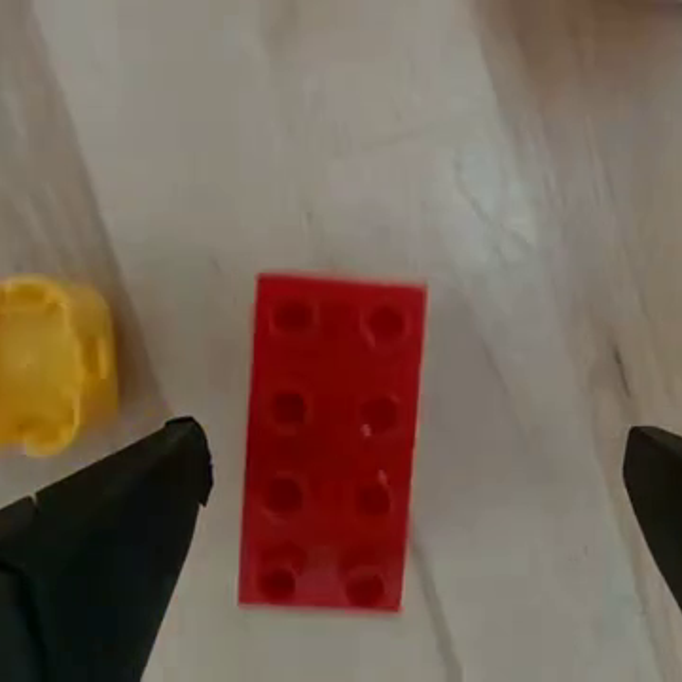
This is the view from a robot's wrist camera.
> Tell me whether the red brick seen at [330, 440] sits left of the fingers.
yes
